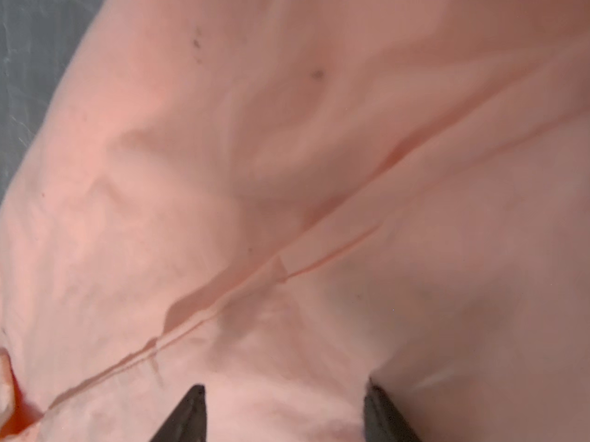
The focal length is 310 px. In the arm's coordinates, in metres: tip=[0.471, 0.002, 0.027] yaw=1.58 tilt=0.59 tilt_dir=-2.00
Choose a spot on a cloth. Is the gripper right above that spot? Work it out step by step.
Cloth: pixel (400, 167)
Spot straight below the gripper: (298, 379)
Gap right in the picture ≈ 0.027 m
Gap up in the picture ≈ 0.066 m
Picture right, in the arm's axes = (cos(yaw), sin(yaw)) = (cos(1.58), sin(1.58)) = (-0.009, 1.000)
Picture up, in the arm's axes = (-sin(yaw), cos(yaw)) = (-1.000, -0.009)
Move = gap right × picture right + gap up × picture up = 0.027 × (-0.009, 1.000) + 0.066 × (-1.000, -0.009) = (-0.066, 0.026) m
Goal = tip + move = (0.471, 0.002) + (-0.066, 0.026) = (0.405, 0.028) m
Length of the move = √((-0.066)² + 0.026²) = 0.071 m
Lined up (within 0.02 m)? 0.071 ≥ 0.02, so no
